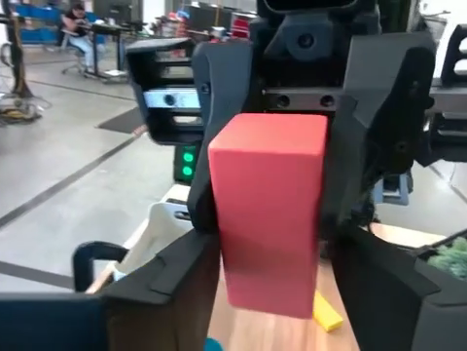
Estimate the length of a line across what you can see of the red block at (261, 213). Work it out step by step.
True size ≈ 2.9 cm
Opposite edges: (216, 210), (318, 217)
Apparent size = sqrt((318 - 216)^2 + (217 - 210)^2) = 102 px
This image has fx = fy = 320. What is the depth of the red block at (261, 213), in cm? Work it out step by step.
Depth = focal length * true size / apparent size = 320 * 2.9 / 102 = 9.1 cm
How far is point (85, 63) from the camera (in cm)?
523.2
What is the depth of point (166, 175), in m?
2.762
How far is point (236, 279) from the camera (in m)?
0.105
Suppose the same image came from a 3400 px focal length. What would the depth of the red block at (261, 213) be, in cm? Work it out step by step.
Depth = focal length * true size / apparent size = 3400 * 2.9 / 102 = 96.7 cm
